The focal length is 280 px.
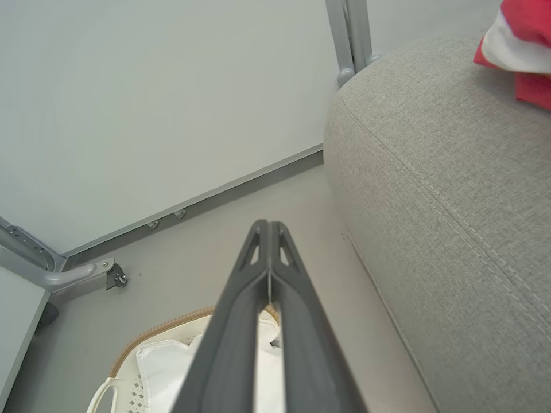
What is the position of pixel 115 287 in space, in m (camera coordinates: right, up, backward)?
(-0.448, -0.227, -0.762)

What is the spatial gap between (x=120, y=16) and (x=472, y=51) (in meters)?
0.551

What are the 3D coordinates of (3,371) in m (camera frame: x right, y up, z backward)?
(-0.593, -0.363, -0.553)

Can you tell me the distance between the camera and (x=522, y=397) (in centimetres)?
15.6

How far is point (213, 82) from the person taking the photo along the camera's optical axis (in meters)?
0.592

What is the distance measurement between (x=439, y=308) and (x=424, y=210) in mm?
74

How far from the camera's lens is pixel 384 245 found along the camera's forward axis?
27.7 centimetres

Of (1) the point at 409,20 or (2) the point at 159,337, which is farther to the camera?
(1) the point at 409,20

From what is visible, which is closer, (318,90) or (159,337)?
(159,337)

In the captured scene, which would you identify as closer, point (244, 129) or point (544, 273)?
point (544, 273)

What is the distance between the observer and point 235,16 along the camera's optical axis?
523 mm

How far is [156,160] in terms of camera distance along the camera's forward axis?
0.686 meters

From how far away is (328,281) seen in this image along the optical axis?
558 mm

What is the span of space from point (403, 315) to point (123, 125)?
2.104 ft

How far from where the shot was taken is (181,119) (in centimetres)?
62.8

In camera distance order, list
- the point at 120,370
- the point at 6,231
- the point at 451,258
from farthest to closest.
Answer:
the point at 6,231 > the point at 120,370 > the point at 451,258

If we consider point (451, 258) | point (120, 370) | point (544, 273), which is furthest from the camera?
point (120, 370)

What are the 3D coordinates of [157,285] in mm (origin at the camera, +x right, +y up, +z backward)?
(-305, -205, -711)

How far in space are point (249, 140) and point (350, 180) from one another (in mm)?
418

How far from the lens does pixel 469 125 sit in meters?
0.226

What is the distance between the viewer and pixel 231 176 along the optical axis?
0.758 meters

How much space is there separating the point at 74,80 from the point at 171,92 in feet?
0.628

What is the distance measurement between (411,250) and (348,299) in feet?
1.042
